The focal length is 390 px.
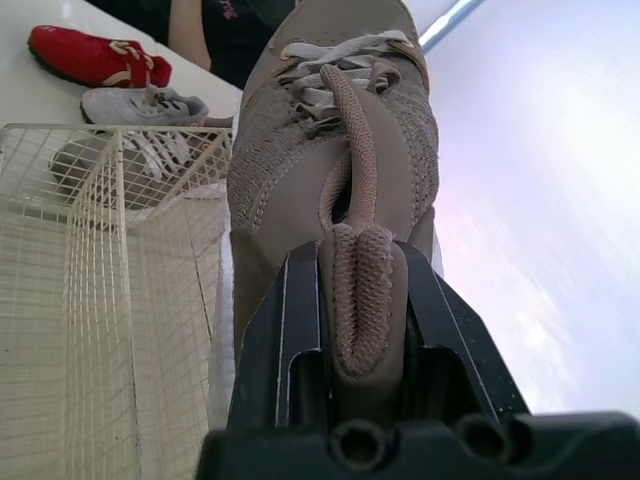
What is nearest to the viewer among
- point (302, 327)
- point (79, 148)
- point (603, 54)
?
point (302, 327)

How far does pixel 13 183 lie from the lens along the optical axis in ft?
1.21

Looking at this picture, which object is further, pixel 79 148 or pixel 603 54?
pixel 603 54

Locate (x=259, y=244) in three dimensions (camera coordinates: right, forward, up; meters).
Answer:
(-0.016, 0.102, -0.001)

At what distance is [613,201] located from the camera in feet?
2.39

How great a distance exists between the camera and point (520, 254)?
81.8cm

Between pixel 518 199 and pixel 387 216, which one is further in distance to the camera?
pixel 518 199

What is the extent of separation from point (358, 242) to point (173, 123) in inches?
20.44

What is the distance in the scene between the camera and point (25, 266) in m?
0.34

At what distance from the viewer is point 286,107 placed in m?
0.14

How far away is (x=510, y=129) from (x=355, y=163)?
0.93 metres

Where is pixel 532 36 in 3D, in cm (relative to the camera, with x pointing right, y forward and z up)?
(49.3, 90.6, 47.6)

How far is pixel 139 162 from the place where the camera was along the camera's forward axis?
41.7cm

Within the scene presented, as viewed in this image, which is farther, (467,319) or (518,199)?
(518,199)

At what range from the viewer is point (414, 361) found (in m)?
0.06

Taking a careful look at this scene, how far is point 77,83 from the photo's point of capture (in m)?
0.49

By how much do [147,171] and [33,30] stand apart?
0.24 meters

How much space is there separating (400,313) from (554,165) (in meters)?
0.91

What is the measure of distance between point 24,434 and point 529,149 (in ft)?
3.13

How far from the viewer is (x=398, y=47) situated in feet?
0.51

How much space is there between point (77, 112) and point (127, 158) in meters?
0.13

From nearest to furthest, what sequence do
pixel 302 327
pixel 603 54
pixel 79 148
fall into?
pixel 302 327 → pixel 79 148 → pixel 603 54

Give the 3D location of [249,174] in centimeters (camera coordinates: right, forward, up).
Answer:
(-2.2, 11.9, 2.0)
